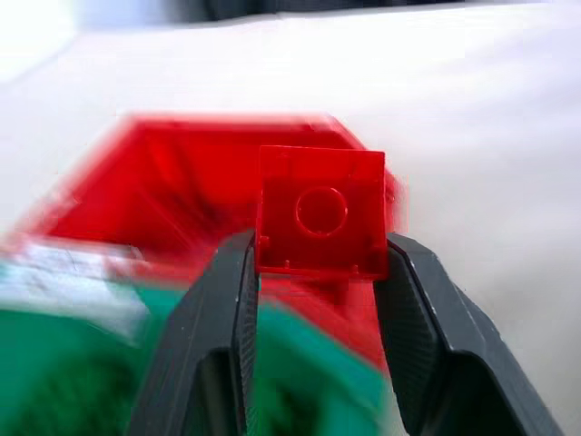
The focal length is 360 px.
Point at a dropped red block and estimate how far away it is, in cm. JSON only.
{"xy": [321, 208], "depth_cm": 9.2}
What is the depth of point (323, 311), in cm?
12.4
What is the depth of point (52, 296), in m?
0.153
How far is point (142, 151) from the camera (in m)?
0.231
